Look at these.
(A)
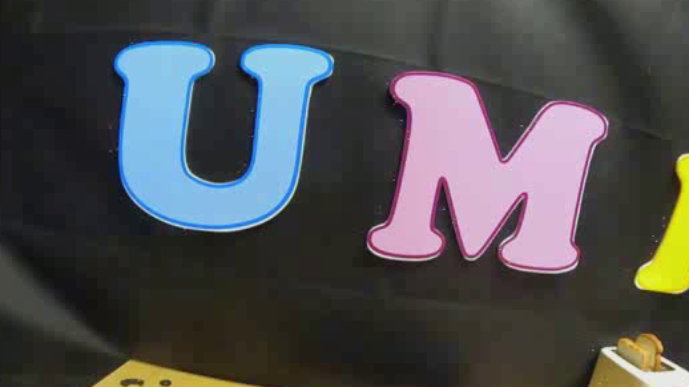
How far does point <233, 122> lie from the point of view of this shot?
0.624 meters
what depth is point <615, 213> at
0.631 meters
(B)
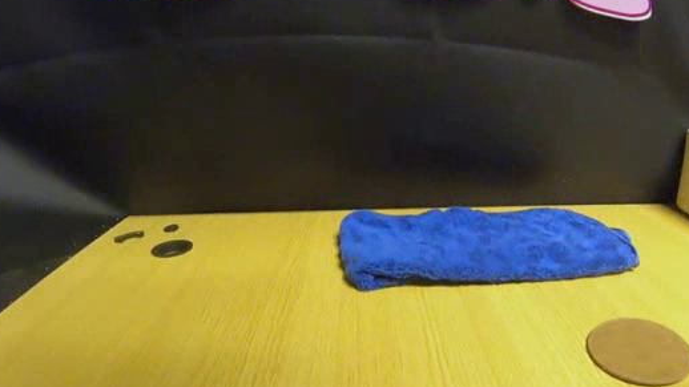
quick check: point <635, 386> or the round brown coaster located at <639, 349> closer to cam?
point <635, 386>
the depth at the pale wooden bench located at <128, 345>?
0.305 meters
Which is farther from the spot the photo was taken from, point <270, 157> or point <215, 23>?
point <270, 157>
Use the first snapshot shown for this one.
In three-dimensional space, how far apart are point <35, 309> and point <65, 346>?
0.105 meters
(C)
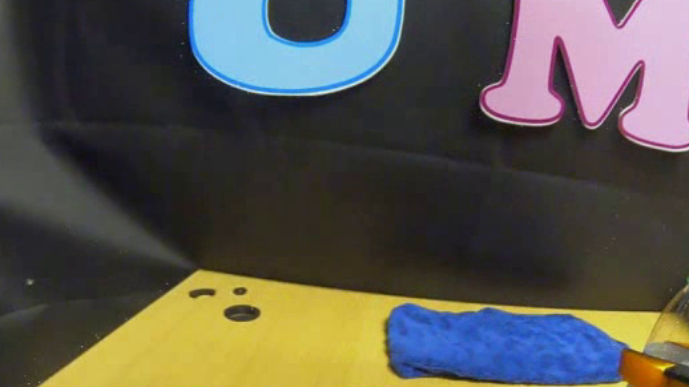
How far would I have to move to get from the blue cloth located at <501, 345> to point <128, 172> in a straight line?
0.637 meters
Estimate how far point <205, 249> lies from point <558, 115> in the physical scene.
0.591 meters
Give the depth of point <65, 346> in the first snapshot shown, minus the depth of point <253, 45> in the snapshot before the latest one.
0.175 meters
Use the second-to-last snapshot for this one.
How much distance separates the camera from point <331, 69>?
0.504 meters
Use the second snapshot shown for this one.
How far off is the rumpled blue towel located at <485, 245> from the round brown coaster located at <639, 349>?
0.204 meters
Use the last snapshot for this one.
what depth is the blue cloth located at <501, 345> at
0.485 meters
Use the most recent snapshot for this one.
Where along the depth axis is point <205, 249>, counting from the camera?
0.673 meters
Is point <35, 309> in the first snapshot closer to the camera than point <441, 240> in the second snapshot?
nope
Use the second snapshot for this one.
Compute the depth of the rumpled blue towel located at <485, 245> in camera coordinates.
0.427 meters
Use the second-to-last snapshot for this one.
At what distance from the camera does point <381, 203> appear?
0.587 meters
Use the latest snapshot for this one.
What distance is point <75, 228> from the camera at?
0.650 meters
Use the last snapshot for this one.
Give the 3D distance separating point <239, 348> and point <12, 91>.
0.633 meters
